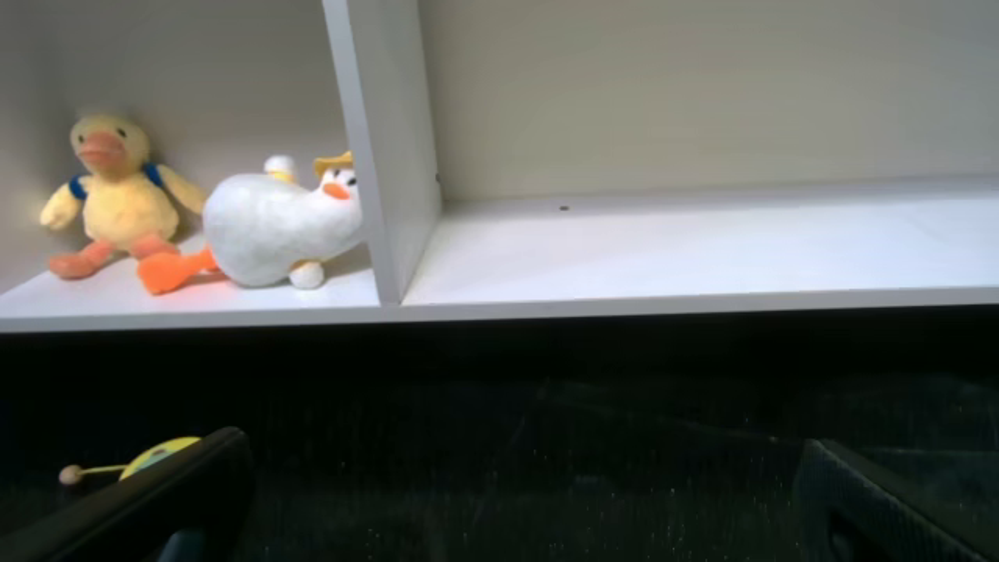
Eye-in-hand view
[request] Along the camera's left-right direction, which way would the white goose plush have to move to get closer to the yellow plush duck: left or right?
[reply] left
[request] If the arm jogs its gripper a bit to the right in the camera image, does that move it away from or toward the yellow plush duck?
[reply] away from
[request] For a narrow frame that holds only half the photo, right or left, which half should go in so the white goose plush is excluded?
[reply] right
